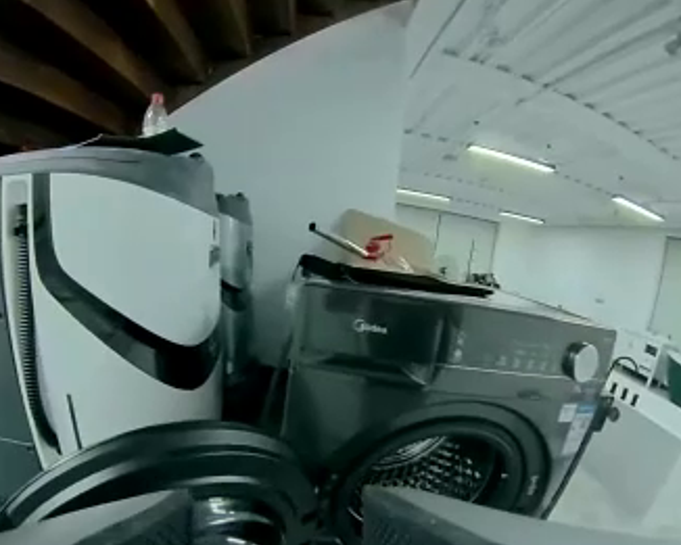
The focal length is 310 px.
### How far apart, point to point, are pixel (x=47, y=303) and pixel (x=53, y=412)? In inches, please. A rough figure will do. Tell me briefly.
Taking depth into account, pixel (x=47, y=303) and pixel (x=53, y=412) are 9 inches apart.

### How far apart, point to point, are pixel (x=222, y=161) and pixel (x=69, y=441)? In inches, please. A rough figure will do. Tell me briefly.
Taking depth into account, pixel (x=222, y=161) and pixel (x=69, y=441) are 65 inches apart.

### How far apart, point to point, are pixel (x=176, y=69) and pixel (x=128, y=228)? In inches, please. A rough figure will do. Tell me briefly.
Taking depth into account, pixel (x=176, y=69) and pixel (x=128, y=228) are 59 inches apart.

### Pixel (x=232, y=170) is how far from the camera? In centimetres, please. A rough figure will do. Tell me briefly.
The estimated depth of pixel (x=232, y=170) from the camera is 177 centimetres.

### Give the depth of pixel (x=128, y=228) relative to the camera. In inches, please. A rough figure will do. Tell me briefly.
From where the picture was taken, pixel (x=128, y=228) is about 20 inches away.

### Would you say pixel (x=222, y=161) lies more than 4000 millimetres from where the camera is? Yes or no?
No.

